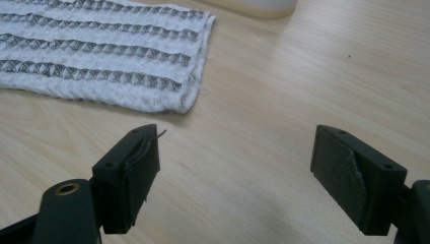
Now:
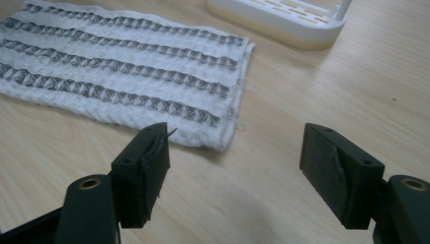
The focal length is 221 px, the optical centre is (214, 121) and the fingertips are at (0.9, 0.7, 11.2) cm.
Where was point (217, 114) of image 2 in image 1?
[179, 81]
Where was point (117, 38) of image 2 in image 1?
[77, 20]
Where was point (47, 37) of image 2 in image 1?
[2, 23]
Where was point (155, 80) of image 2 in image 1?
[118, 56]
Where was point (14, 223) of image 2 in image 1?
out of view
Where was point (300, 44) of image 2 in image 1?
[261, 14]
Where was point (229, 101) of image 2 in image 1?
[191, 68]
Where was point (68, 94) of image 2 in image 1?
[28, 74]
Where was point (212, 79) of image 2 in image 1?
[174, 51]
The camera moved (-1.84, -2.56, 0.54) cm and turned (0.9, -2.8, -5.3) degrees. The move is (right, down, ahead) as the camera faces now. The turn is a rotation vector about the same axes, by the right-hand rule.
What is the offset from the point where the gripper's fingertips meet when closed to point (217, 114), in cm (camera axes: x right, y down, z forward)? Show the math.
In image 1: (179, 81)
Lens distortion: small
Corrected for the turn = (179, 81) rotated by (-0.9, 2.8, 5.3) degrees = (194, 82)
Disparity in y = 82 − 114 = -32 px
Pixels from centre = 82 − 121 = -39 px
Depth = (focal length × move down − pixels from centre × move ahead) / disparity = (221 × (-2.56) − (-39) × 0.54) / (-32) = (-565.76 − (-21.06)) / (-32) = -544.7 / (-32) = 17.0 cm
Right of the camera = (x − centre x) × depth / focal length = (217 − 214) × 17.0 / 221 = 0.2 cm
Down from the camera = (y − centre y) × depth / focal length = (114 − 121) × 17.0 / 221 = -0.5 cm
Offset = (right, down, depth) − fingertips = (0.2, -0.5, 17.0) − (0.9, 0.7, 11.2) = (-0.7, -1.2, 5.8) cm
If I closed now, would that point be between the fingertips? no
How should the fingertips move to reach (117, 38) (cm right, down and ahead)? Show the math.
In image 1: (77, 20)
Lens distortion: small
Corrected for the turn = (77, 20) rotated by (-0.9, 2.8, 5.3) degrees = (102, 16)
Disparity in y = 16 − 38 = -22 px
Pixels from centre = 16 − 121 = -105 px
Depth = (focal length × move down − pixels from centre × move ahead) / disparity = (221 × (-2.56) − (-105) × 0.54) / (-22) = (-565.76 − (-56.7)) / (-22) = -509.06 / (-22) = 23.1 cm
Right of the camera ≈ -10.3 cm
Down from the camera ≈ -8.8 cm
Offset = (right, down, depth) − fingertips = (-10.3, -8.8, 23.1) − (0.9, 0.7, 11.2) = (-11.2, -9.5, 11.9) cm
If I closed now, would that point be between the fingertips? no
